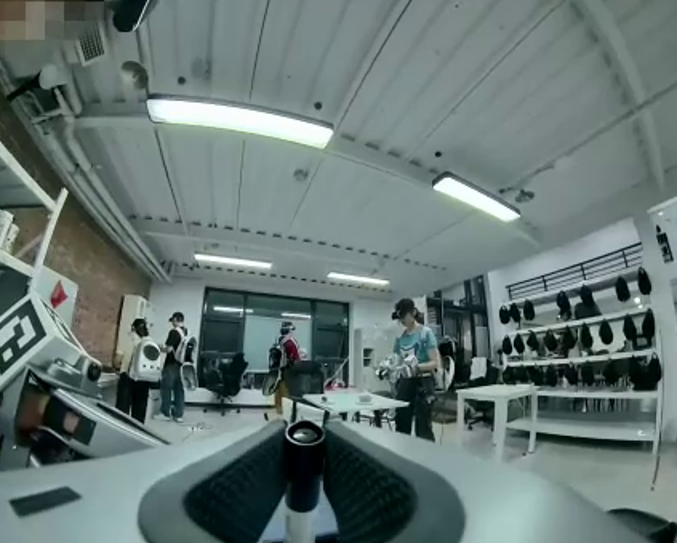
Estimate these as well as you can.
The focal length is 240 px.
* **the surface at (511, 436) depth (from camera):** 8ft
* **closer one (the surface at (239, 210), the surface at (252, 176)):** the surface at (252, 176)
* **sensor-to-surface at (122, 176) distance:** 6ft
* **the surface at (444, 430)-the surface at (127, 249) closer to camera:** the surface at (127, 249)
